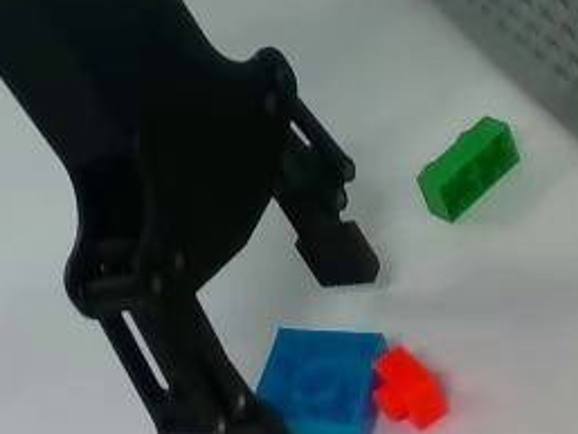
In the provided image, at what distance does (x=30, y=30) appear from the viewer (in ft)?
0.921

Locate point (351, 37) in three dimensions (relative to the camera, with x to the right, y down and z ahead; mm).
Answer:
(23, -66, 499)

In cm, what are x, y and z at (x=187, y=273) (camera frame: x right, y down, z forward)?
(-2.3, 1.3, 31.1)

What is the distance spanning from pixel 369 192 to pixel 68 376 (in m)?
0.112

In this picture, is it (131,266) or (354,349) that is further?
(354,349)

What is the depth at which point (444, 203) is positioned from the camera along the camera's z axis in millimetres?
411

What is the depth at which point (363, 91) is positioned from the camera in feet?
1.558

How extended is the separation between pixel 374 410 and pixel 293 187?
6.3 centimetres

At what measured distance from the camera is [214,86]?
312mm

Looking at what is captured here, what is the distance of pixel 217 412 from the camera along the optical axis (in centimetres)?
33.1

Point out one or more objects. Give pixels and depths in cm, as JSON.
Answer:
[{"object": "green block", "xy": [466, 169], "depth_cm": 41.6}, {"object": "blue block", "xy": [322, 387], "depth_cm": 37.4}, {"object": "small red block", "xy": [403, 387], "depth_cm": 36.4}]

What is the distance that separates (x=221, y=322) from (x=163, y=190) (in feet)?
0.408

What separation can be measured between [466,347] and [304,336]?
4.4 centimetres

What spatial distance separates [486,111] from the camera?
0.447 m

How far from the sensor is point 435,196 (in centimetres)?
41.2

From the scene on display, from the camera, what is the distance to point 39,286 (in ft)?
1.507

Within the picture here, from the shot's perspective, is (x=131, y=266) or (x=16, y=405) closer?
(x=131, y=266)

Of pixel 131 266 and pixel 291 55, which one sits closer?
pixel 131 266
